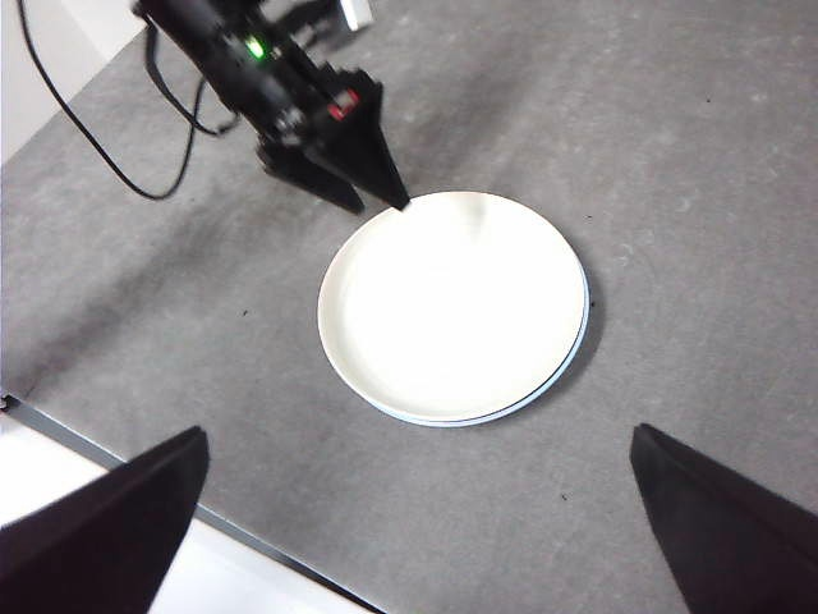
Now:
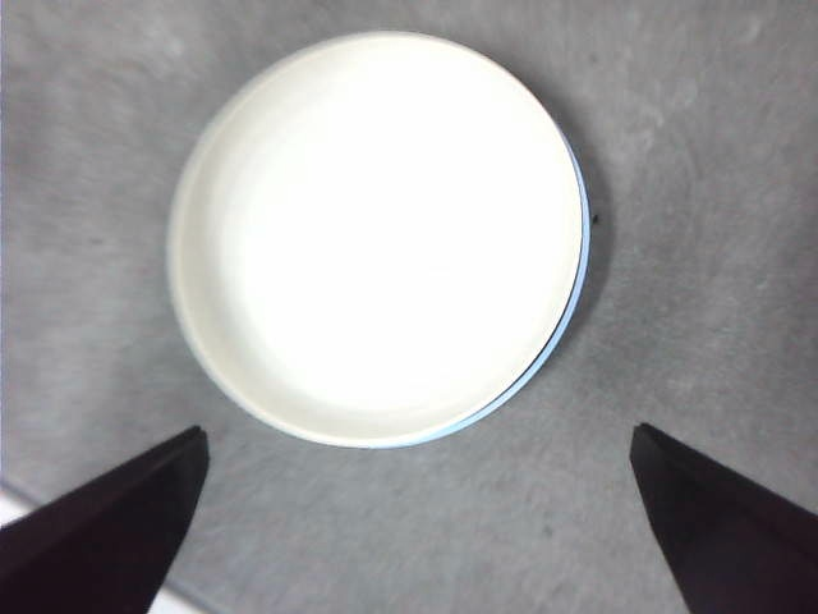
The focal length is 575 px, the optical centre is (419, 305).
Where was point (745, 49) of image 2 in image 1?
[681, 215]
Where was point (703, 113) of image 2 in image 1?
[658, 247]
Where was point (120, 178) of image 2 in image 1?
[269, 270]
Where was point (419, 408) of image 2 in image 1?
[473, 411]
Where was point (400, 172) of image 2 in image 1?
[465, 271]
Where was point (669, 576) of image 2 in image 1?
[650, 528]
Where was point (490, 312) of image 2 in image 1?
[523, 354]
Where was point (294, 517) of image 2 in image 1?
[373, 493]
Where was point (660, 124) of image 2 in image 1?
[631, 253]
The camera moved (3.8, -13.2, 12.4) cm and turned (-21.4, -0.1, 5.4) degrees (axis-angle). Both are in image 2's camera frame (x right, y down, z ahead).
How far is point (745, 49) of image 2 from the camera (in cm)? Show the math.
Match in image 1: (681, 215)
Lens distortion: small
Without the rotation = (681, 215) rotated by (21.4, 0.1, -5.4) degrees = (700, -61)
Shift in y = -61 - 49 = -110 px
Pixels from centre = -61 - 305 = -366 px
Depth = (focal length · move down - pixels from centre · move ahead) / shift = (575 · (-13.2) - (-366) · 12.4) / (-110) = (-7590 - (-4538.4)) / (-110) = -3051.6 / (-110) = 27.7 cm
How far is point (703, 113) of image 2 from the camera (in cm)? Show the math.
Match in image 1: (658, 247)
Lens distortion: small
Without the rotation = (658, 247) rotated by (21.4, 0.1, -5.4) degrees = (671, -17)
Shift in y = -17 - 113 = -130 px
Pixels from centre = -17 - 305 = -322 px
Depth = (focal length · move down - pixels from centre · move ahead) / shift = (575 · (-13.2) - (-322) · 12.4) / (-130) = (-7590 - (-3992.8)) / (-130) = -3597.2 / (-130) = 27.7 cm
